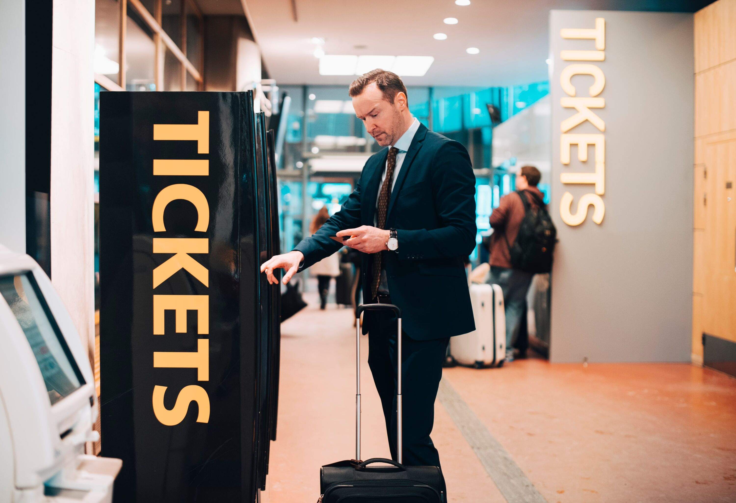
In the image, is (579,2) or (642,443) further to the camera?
(579,2)

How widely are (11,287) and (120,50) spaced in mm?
3792

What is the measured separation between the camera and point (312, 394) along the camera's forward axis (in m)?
4.39

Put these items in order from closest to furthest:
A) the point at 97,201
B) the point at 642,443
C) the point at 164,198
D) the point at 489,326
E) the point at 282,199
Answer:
the point at 164,198 → the point at 642,443 → the point at 97,201 → the point at 489,326 → the point at 282,199

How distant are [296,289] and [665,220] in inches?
148

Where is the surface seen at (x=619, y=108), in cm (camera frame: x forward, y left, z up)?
(552, -230, 130)

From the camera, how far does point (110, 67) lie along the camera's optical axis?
4352mm

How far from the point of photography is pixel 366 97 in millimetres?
1956

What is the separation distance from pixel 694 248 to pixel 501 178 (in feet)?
15.0

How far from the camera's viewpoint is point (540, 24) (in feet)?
24.2

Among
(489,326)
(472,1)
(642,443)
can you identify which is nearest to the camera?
(642,443)

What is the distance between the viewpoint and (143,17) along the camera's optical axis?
5188 mm

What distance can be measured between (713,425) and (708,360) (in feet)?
6.08

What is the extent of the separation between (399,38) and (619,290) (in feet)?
14.7

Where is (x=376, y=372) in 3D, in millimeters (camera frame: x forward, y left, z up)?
(2039, -29, -408)

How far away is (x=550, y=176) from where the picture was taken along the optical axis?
5500 millimetres

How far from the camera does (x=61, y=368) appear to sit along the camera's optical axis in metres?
1.36

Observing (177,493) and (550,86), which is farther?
(550,86)

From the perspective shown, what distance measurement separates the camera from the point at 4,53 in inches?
74.0

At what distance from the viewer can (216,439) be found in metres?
1.89

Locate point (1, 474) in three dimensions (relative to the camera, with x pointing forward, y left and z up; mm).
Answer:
(1143, 692, -421)

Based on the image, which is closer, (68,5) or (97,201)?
(68,5)

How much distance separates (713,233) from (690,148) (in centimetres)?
84
